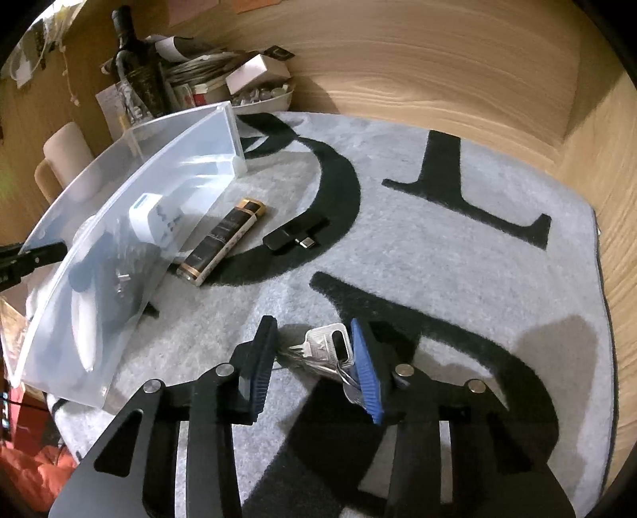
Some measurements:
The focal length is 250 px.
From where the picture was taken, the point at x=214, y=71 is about 25.6cm away.
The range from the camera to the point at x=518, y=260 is 13.7cm.
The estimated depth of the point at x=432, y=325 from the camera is 12.1cm.
